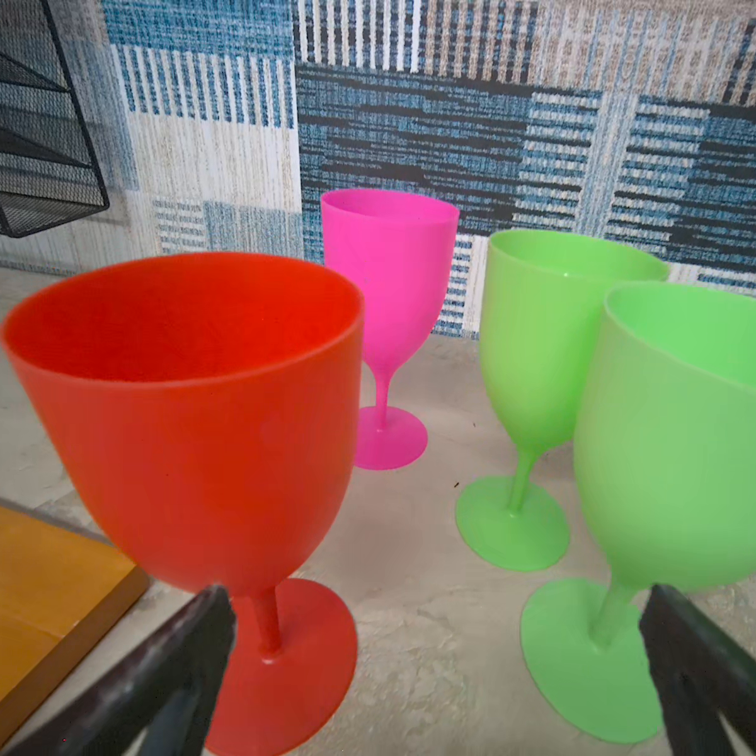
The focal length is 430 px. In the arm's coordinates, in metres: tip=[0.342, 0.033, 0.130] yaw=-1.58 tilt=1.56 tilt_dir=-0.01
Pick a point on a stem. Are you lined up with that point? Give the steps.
Stem: at (611, 628)
Going straight down, the gripper lands: below the picture
Gap right in the picture ≈ 0.093 m
Gap up in the picture ≈ 0.068 m
Picture right, in the arm's axes = (cos(yaw), sin(yaw)) = (cos(-1.58), sin(-1.58)) = (-0.009, -1.000)
Picture up, in the arm's axes = (-sin(yaw), cos(yaw)) = (1.000, -0.009)
Move = gap right × picture right + gap up × picture up = 0.093 × (-0.009, -1.000) + 0.068 × (1.000, -0.009) = (0.067, -0.094) m
New position = tip + move = (0.342, 0.033) + (0.067, -0.094) = (0.409, -0.061) m
Distance to move = √(0.067² + (-0.094)²) = 0.115 m
Lined up (within 0.02 m)? 0.115 ≥ 0.02, so no
